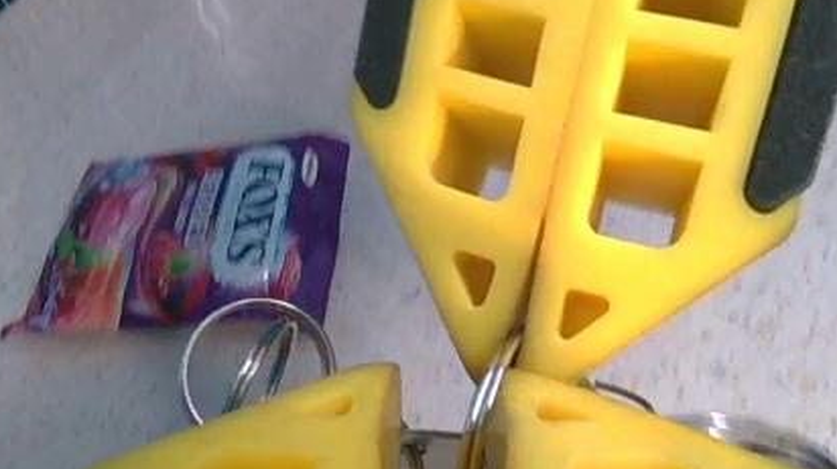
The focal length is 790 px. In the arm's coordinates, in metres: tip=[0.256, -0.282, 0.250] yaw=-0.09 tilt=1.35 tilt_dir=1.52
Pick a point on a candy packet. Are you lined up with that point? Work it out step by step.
Candy packet: at (189, 238)
Where the gripper would land if it went straight down: below the picture
Gap right in the picture ≈ -0.164 m
Gap up in the picture ≈ 0.220 m
Picture right, in the arm's axes = (cos(yaw), sin(yaw)) = (cos(-0.09), sin(-0.09)) = (0.996, -0.090)
Picture up, in the arm's axes = (-sin(yaw), cos(yaw)) = (0.090, 0.996)
Move = gap right * picture right + gap up * picture up = -0.164 * (0.996, -0.090) + 0.220 * (0.090, 0.996) = (-0.144, 0.234) m
New position = tip + move = (0.256, -0.282) + (-0.144, 0.234) = (0.112, -0.048) m
Length of the move = sqrt((-0.144)^2 + 0.234^2) = 0.275 m
Lined up (within 0.02 m)? 0.275 >= 0.02, so no
